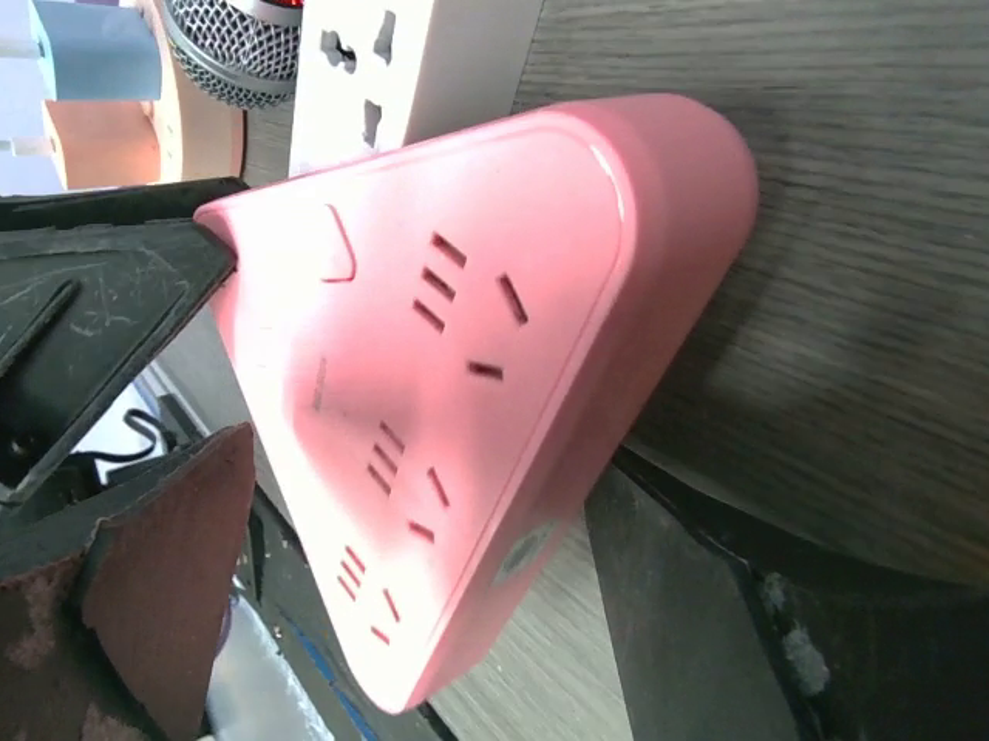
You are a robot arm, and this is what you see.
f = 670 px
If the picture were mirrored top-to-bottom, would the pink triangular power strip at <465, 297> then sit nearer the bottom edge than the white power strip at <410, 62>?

No

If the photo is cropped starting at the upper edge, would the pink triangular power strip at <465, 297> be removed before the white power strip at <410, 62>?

No

